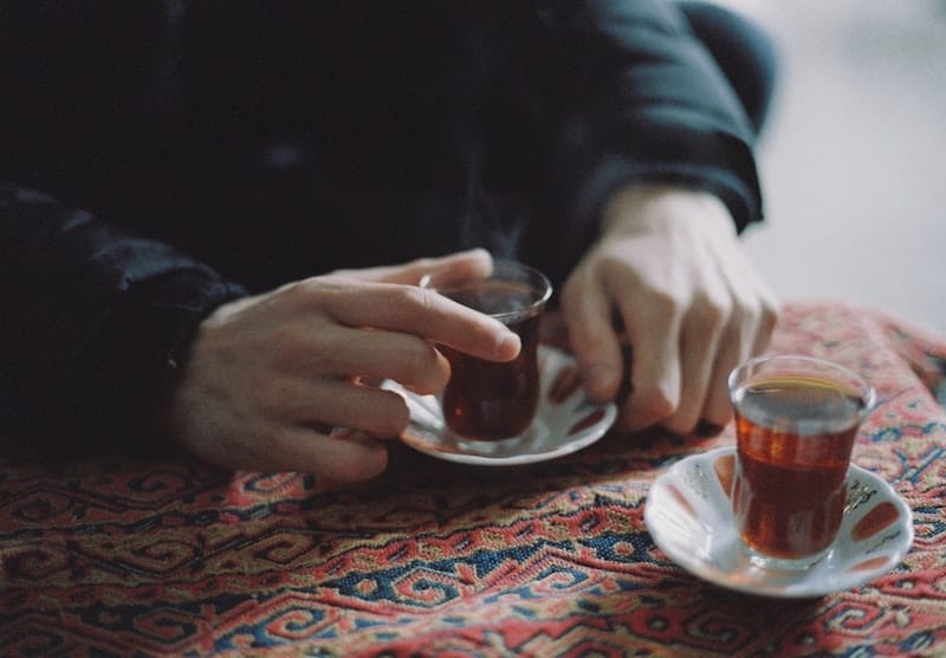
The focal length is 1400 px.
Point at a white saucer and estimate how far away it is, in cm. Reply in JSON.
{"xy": [721, 552], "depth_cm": 57.4}
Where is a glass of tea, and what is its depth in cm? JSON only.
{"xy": [792, 455], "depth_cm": 56.2}
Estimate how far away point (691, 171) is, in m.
0.783
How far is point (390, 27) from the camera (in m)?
0.846
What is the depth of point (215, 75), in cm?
79.7
